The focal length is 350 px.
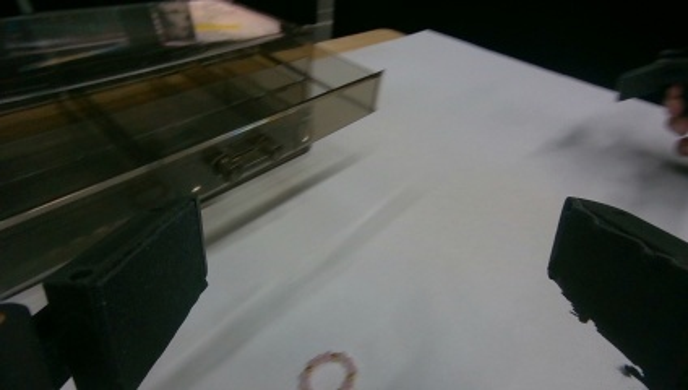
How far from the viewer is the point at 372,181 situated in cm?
30.4

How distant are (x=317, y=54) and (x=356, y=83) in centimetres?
6.2

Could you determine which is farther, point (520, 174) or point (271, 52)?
point (520, 174)

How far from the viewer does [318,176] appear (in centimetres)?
30.2

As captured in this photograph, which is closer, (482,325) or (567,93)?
(482,325)

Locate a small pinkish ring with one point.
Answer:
[326, 372]

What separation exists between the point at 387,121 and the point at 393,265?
0.198 meters

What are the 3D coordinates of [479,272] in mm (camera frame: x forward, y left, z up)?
(238, -92, -52)

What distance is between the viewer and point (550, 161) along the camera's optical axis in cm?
35.2

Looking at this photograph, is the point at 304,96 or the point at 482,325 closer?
the point at 482,325

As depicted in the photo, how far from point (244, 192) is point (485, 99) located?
0.335 metres

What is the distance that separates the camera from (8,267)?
0.411 ft

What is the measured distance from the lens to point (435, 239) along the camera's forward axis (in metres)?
0.258

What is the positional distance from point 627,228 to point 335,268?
17.7cm

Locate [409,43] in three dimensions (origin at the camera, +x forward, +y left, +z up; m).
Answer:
(0.598, -0.111, 0.259)

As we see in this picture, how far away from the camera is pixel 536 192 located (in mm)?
312

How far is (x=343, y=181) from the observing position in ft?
0.985

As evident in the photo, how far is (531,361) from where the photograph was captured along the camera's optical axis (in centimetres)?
19.4
